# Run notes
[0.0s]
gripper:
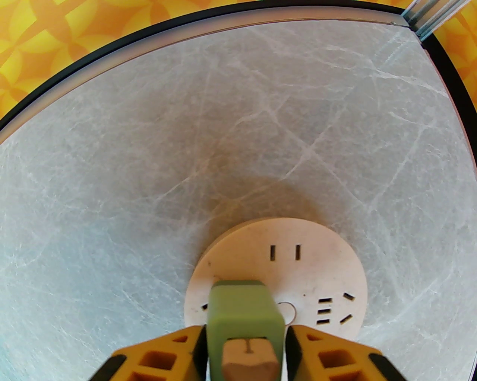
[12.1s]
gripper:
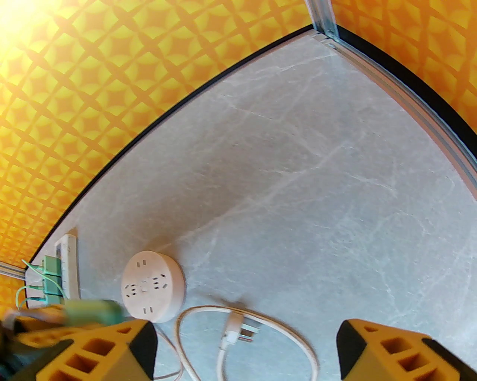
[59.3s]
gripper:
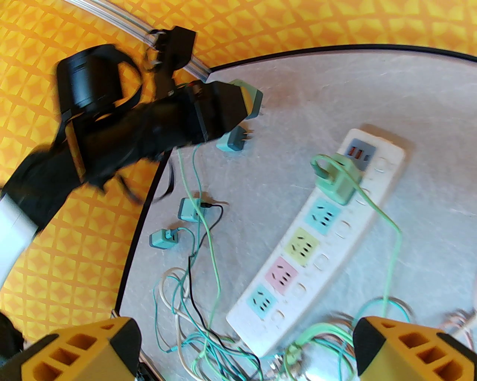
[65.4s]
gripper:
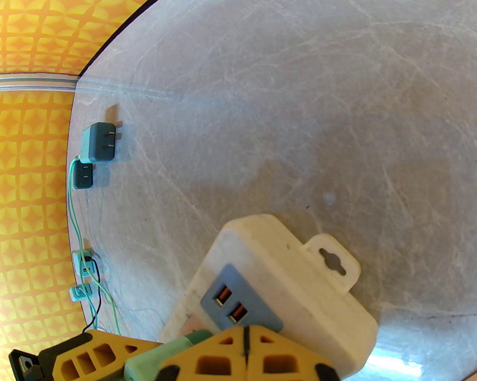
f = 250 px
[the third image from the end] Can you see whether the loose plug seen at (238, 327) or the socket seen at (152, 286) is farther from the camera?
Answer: Probably the socket.
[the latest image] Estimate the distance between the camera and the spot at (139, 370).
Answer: 7.2 cm from the camera.
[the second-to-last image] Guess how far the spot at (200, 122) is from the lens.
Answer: Somewhere near 23.2 cm.
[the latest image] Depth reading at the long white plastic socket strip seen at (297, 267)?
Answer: Approximately 8.5 cm.
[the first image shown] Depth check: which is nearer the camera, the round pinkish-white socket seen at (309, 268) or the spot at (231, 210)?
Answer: The round pinkish-white socket seen at (309, 268) is closer to the camera.
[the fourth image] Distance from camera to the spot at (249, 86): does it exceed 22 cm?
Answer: Nope
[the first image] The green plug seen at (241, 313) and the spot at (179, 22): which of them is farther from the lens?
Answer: The spot at (179, 22) is the farther one.
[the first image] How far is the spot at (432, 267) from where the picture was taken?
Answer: About 15.3 cm from the camera.
